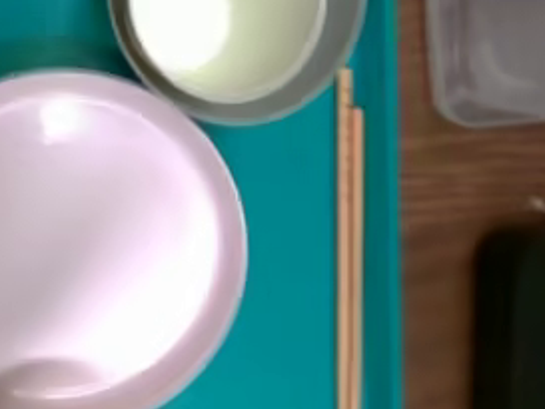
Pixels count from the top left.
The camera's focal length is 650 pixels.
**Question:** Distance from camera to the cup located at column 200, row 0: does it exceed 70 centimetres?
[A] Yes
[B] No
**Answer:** B

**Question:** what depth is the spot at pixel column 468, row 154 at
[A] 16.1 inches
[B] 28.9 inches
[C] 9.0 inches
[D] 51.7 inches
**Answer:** A

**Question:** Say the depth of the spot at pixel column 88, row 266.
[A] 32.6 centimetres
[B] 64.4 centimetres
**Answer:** A

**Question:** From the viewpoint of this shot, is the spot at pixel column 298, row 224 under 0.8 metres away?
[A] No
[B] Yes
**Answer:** B

